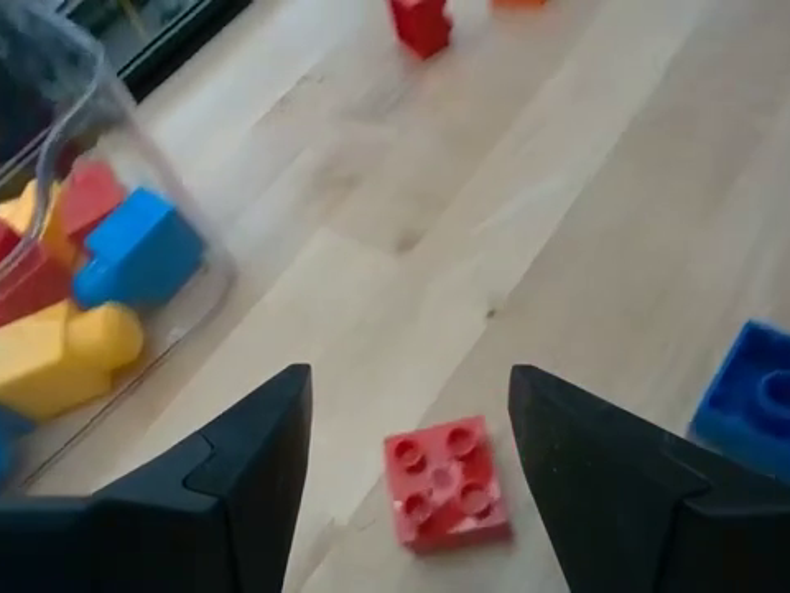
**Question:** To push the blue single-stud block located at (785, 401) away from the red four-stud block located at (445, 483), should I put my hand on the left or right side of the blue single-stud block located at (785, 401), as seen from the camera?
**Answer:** Left.

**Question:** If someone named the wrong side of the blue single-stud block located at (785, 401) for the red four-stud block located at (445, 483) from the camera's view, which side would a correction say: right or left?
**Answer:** Left.

